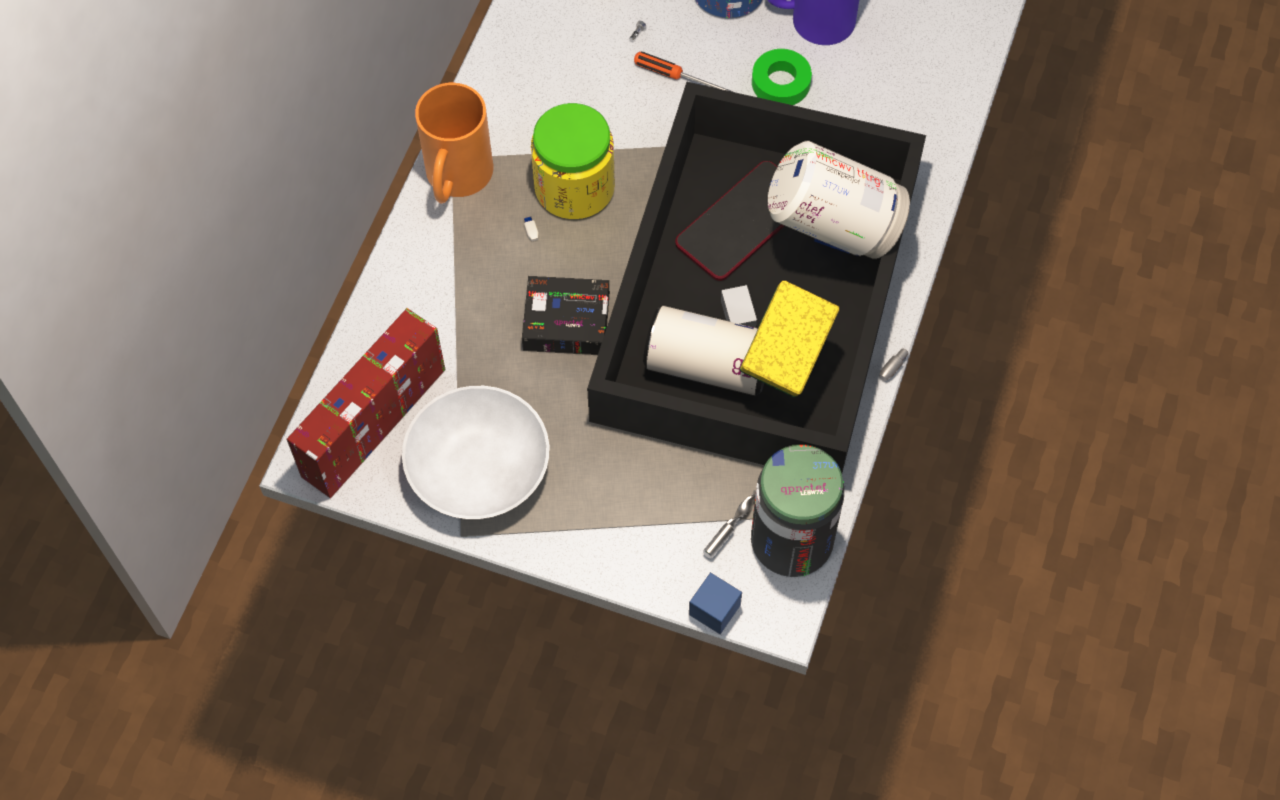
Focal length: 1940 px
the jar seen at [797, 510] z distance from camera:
1.76 metres
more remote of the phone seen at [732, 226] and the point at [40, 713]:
the point at [40, 713]
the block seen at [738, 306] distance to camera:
1.99 metres
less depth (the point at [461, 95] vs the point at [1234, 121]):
the point at [461, 95]
